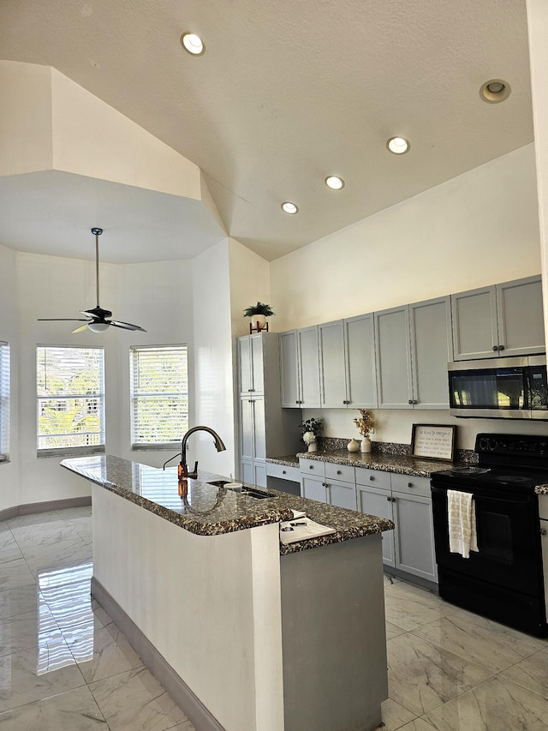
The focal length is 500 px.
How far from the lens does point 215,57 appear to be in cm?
343

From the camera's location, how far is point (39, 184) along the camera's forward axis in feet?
14.3

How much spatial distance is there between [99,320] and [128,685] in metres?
3.29

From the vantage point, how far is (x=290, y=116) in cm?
381

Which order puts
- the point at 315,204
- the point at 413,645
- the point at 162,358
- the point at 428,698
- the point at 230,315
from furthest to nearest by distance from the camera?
the point at 162,358
the point at 230,315
the point at 315,204
the point at 413,645
the point at 428,698

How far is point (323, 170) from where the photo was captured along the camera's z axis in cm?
435

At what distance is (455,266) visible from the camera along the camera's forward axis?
4117 millimetres

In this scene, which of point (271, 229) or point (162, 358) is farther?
point (162, 358)

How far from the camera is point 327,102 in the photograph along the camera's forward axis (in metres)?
3.57

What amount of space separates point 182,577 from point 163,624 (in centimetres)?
43

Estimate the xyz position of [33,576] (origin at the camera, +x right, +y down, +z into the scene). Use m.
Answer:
(-2.08, 1.83, 4.35)

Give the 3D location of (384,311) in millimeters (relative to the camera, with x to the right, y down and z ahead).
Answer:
(953, -464, 4312)

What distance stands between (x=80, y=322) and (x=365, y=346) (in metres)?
4.23

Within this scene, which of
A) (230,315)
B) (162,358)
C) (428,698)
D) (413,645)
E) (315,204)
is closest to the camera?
(428,698)

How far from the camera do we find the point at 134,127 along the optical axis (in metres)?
4.37

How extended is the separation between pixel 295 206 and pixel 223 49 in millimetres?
1827

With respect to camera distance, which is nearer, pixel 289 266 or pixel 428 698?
pixel 428 698

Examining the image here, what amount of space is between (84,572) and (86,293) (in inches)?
153

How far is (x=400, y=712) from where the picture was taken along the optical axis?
7.57ft

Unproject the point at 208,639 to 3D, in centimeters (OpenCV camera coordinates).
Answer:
(-28, 118, 215)

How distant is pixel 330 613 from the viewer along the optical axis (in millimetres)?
2057

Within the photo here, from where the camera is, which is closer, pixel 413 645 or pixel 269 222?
pixel 413 645

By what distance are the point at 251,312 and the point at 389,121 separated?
265cm
